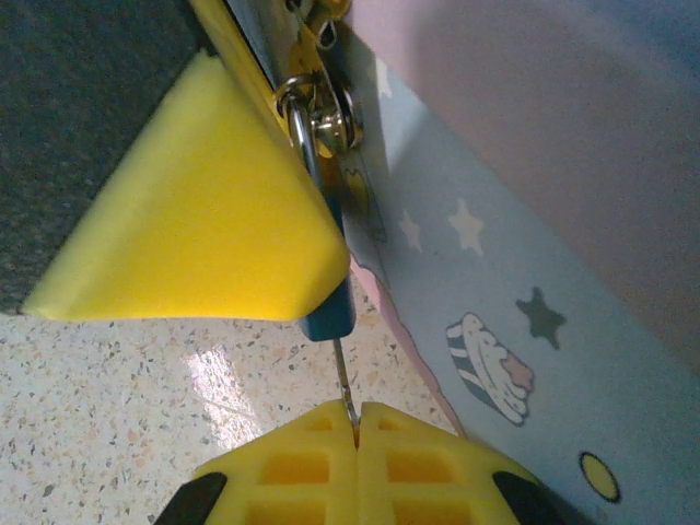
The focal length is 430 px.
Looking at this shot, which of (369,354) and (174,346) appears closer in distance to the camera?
(369,354)

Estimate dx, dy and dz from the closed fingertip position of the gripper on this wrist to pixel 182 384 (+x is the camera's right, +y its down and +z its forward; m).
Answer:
(-0.067, 0.011, 0.073)

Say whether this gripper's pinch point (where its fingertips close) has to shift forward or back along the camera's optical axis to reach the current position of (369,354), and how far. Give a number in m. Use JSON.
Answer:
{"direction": "forward", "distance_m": 0.058}

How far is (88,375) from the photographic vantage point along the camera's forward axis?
0.178m

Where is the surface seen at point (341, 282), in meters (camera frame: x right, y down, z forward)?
(-0.002, 0.003, 0.071)

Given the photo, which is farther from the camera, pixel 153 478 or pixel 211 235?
pixel 153 478

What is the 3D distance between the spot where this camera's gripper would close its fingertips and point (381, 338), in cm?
6.0

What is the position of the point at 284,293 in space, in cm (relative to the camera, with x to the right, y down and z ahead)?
(-1.0, 0.4, 6.3)

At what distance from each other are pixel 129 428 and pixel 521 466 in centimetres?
15.5

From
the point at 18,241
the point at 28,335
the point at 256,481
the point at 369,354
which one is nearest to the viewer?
the point at 18,241

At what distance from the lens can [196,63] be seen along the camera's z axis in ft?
0.131

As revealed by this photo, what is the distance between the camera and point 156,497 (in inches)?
6.09

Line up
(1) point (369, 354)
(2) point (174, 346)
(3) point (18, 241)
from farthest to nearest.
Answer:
(2) point (174, 346) > (1) point (369, 354) > (3) point (18, 241)

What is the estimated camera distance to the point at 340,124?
2.62 inches

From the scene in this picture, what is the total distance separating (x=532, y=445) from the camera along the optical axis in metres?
0.061

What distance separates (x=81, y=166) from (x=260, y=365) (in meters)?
0.127

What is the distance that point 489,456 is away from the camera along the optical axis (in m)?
0.068

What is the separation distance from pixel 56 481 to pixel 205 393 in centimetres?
7.1

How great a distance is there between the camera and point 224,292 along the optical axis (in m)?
0.057

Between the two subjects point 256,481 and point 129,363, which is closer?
point 256,481

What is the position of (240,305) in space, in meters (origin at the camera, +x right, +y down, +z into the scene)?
(-0.016, 0.005, 0.060)

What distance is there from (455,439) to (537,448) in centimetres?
1.6

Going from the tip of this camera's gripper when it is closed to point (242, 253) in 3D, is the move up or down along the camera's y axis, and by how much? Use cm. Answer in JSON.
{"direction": "up", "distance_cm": 3.6}

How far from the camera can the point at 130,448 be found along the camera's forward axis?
16.3 centimetres

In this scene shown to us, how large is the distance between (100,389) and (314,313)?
148 millimetres

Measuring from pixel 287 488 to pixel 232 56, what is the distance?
0.185ft

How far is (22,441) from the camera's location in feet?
0.578
